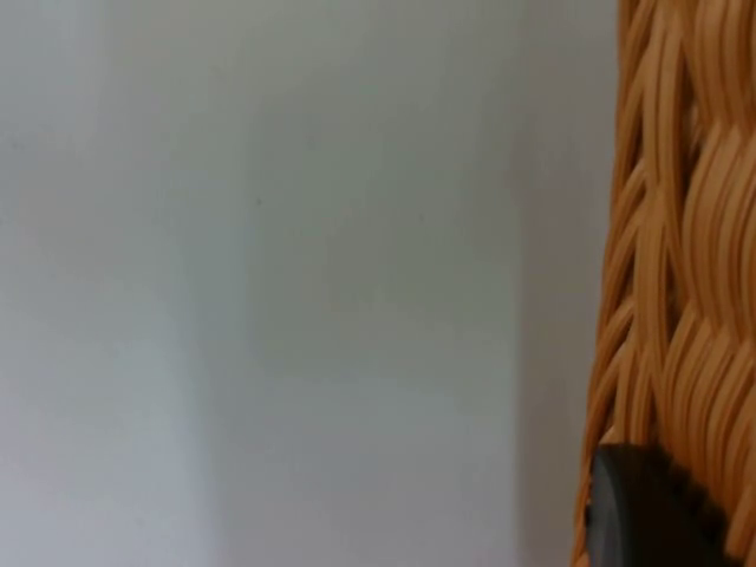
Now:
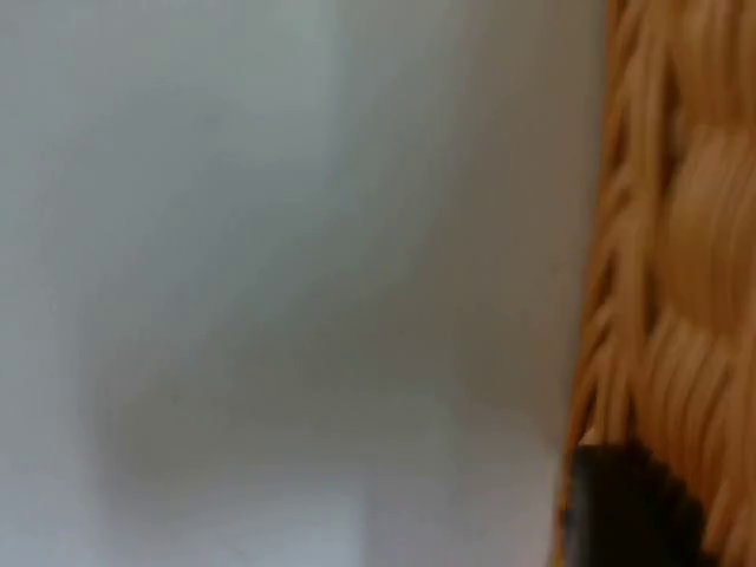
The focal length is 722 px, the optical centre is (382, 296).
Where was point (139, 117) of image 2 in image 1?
out of view
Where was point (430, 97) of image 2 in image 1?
out of view
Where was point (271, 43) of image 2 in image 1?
out of view
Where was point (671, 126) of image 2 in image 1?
moved
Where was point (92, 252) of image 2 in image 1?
out of view
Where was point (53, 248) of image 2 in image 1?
out of view
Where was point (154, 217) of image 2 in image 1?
out of view
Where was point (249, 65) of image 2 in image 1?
out of view
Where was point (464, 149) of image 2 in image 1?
out of view
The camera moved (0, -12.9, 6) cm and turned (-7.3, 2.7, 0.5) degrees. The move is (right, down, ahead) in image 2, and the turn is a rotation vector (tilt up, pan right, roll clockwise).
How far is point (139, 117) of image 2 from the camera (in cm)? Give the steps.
In image 1: out of view, so can't triangulate
Depth by eye: about 9.2 cm
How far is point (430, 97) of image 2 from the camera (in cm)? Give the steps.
In image 1: out of view, so can't triangulate
Depth by eye: about 10.9 cm
